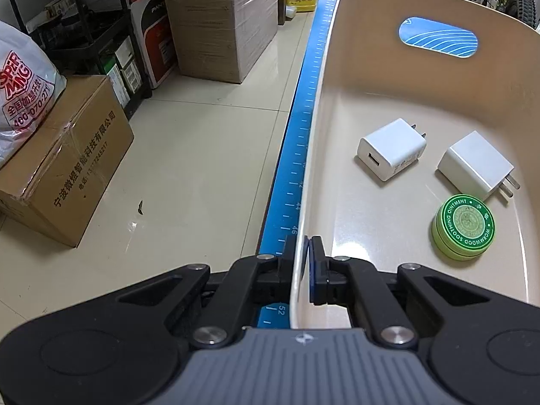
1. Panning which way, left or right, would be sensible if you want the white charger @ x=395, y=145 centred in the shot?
right
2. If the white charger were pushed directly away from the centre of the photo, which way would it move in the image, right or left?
right
